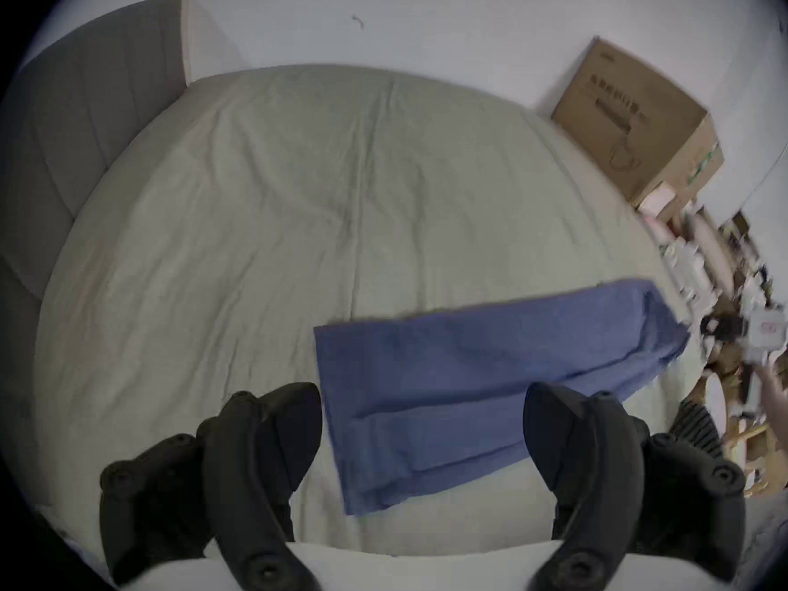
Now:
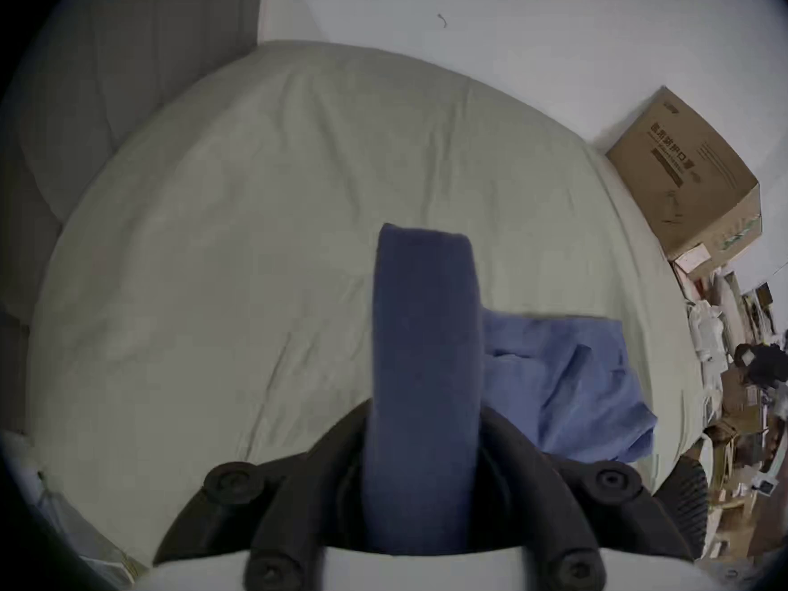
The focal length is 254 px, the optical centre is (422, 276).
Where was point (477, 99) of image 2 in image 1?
[405, 92]
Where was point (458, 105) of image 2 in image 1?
[383, 102]
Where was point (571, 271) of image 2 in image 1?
[520, 239]
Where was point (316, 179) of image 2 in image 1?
[243, 208]
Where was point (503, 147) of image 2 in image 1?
[432, 132]
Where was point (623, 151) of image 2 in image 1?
[567, 109]
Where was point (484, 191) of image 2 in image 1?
[413, 180]
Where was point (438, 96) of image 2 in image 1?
[363, 97]
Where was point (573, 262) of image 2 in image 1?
[521, 229]
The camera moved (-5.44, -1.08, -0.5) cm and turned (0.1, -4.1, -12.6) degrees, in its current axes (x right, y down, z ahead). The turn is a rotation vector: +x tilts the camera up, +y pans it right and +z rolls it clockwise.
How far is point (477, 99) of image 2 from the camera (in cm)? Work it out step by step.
Match in image 1: (405, 92)
Lens distortion: too large to triangulate
Depth by eye ≈ 65.5 cm
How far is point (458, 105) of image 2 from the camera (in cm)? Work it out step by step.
Match in image 1: (383, 102)
Lens distortion: too large to triangulate
Depth by eye ≈ 57.1 cm
